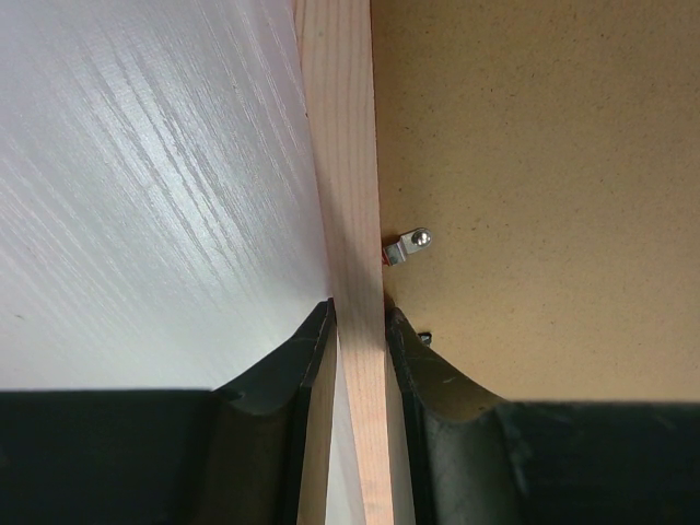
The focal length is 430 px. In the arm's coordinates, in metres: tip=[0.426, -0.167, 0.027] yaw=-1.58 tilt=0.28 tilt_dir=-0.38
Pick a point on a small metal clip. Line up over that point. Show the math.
Small metal clip: at (413, 241)
Going straight down, the gripper lands at: (358, 318)
Gap right in the picture ≈ 0.018 m
Gap up in the picture ≈ 0.029 m
Picture right, in the arm's axes = (cos(yaw), sin(yaw)) = (cos(-1.58), sin(-1.58)) = (-0.009, -1.000)
Picture up, in the arm's axes = (-sin(yaw), cos(yaw)) = (1.000, -0.009)
Move = gap right × picture right + gap up × picture up = 0.018 × (-0.009, -1.000) + 0.029 × (1.000, -0.009) = (0.029, -0.018) m
New position = tip + move = (0.426, -0.167) + (0.029, -0.018) = (0.455, -0.185) m
Distance to move = √(0.029² + (-0.018)²) = 0.034 m
Lined up already (within 0.02 m)? 0.034 ≥ 0.02, so no
